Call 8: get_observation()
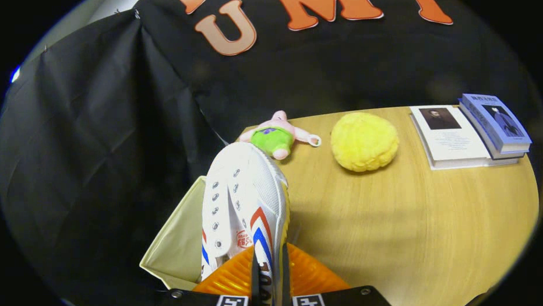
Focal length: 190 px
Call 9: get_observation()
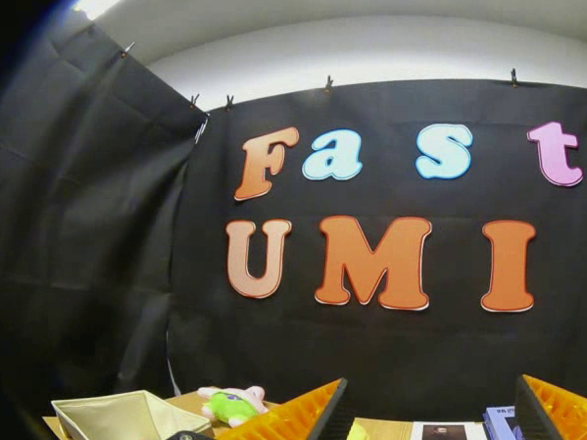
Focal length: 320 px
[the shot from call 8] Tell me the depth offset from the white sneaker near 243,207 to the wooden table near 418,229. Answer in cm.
~10.5 cm
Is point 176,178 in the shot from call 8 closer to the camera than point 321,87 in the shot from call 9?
yes
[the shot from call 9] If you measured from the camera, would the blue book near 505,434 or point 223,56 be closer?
the blue book near 505,434
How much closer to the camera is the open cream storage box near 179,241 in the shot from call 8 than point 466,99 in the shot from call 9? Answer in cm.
64.4 cm
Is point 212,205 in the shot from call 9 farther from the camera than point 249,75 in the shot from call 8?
yes
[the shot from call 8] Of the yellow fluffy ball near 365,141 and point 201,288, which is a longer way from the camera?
the yellow fluffy ball near 365,141
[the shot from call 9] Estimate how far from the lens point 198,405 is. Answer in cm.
~78.1 cm
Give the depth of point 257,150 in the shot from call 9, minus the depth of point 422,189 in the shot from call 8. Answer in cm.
105.3 cm
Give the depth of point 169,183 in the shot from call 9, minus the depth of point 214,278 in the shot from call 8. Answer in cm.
136.3 cm
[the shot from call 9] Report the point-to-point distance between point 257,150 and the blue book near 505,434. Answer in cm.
~136.3 cm
